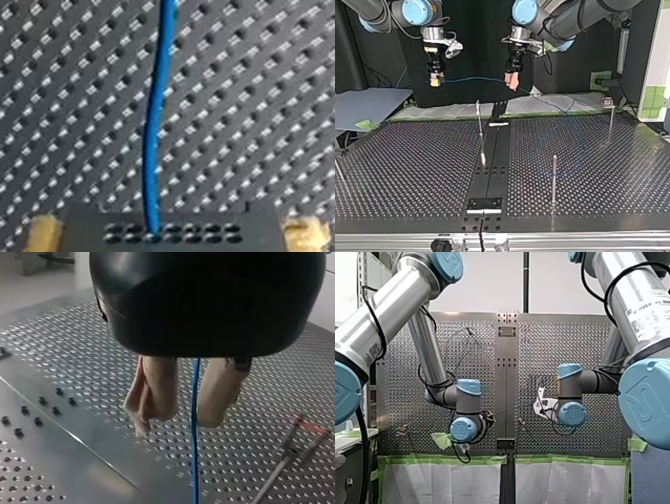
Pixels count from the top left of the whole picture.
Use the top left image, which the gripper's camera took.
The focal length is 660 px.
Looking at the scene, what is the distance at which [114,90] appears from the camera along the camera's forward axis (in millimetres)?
443

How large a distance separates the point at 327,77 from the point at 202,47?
3.26 inches

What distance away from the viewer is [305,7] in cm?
40.6

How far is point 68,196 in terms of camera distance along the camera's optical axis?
48.7cm

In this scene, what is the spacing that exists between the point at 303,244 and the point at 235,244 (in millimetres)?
16

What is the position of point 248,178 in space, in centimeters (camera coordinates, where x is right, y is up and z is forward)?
(5.8, -3.8, 46.9)

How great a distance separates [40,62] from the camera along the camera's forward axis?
17.22 inches

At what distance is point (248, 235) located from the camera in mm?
117

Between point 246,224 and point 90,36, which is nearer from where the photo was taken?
point 246,224

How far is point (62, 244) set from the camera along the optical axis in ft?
0.384

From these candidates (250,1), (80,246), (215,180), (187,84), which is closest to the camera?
(80,246)

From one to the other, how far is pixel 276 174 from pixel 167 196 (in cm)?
8.1

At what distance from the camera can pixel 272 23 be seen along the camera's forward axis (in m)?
0.415

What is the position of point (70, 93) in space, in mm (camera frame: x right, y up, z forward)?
(-65, 22, 448)

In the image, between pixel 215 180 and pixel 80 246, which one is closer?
pixel 80 246

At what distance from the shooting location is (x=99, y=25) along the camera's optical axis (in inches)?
16.62

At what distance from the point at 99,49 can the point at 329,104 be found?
15.5cm
